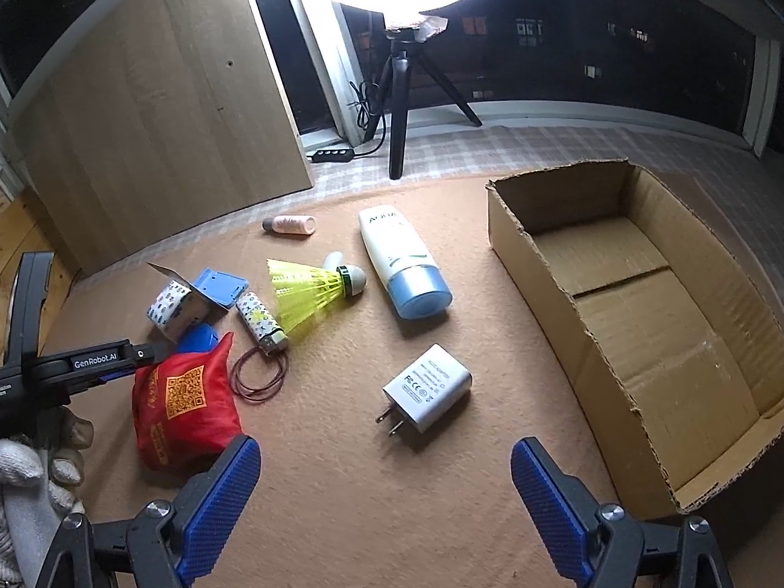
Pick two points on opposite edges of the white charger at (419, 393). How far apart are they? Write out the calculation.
Physical size ≈ 3.7 cm
Opposite edges: (400, 373), (440, 416)
Size in the image = √((440 - 400)² + (416 - 373)²) = 59 px
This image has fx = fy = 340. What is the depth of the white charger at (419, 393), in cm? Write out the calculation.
Distance = focal length × physical size / size in the image = 340 × 3.7 / 59 = 21.3 cm
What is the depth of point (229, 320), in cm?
31.5
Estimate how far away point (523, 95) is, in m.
0.416
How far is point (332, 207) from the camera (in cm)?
37.2
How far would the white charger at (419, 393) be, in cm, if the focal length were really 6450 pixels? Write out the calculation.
Distance = focal length × physical size / size in the image = 6450 × 3.7 / 59 = 404.5 cm
